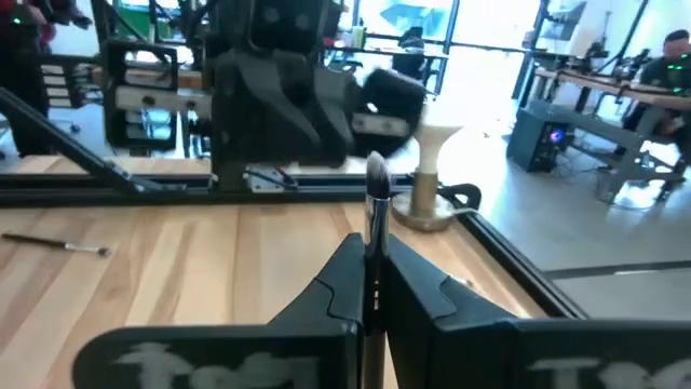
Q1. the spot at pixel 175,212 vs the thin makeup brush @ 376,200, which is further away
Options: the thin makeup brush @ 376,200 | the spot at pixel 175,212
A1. the spot at pixel 175,212

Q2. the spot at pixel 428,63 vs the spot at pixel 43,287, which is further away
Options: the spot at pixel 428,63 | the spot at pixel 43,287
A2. the spot at pixel 428,63

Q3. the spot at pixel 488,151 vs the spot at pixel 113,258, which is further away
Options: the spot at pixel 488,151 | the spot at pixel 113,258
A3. the spot at pixel 488,151

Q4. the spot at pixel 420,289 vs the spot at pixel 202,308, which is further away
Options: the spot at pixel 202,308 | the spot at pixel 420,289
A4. the spot at pixel 202,308

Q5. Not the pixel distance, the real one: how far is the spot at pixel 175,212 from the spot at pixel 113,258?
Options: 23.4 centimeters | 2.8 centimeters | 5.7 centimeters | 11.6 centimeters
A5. 11.6 centimeters

